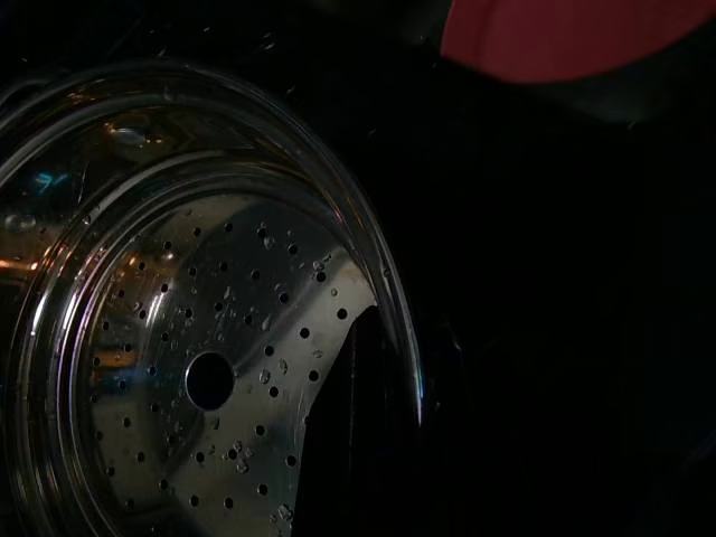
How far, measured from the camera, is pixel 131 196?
0.675ft

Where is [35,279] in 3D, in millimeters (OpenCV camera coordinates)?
(-154, 7, 215)

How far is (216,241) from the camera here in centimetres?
20.8

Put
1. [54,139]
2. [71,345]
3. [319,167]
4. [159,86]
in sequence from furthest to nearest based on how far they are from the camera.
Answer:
[71,345]
[54,139]
[159,86]
[319,167]

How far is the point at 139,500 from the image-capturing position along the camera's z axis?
20.9cm

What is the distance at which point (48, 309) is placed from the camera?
21.8 centimetres

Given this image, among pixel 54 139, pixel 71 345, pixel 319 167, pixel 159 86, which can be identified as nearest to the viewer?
pixel 319 167

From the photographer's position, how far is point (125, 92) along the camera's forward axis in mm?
157

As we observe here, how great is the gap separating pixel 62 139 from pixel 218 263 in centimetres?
7.8

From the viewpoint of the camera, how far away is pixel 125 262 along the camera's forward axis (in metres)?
0.222

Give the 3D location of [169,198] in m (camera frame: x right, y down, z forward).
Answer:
(-0.086, -0.030, 0.206)

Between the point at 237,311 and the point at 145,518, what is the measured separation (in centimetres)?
10.6

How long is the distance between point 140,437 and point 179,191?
11.8 centimetres

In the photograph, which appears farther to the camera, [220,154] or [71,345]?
[71,345]

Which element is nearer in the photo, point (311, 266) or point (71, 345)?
point (311, 266)

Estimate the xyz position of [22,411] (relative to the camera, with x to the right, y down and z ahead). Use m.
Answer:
(-0.160, 0.070, 0.215)

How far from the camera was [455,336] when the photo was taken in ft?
0.263

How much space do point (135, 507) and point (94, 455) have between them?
33 millimetres

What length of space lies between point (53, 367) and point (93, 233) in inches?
2.72

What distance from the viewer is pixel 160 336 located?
21.8 cm

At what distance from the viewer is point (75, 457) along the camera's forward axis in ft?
0.708

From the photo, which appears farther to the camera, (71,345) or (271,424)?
(71,345)

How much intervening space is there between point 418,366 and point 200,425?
0.520 ft
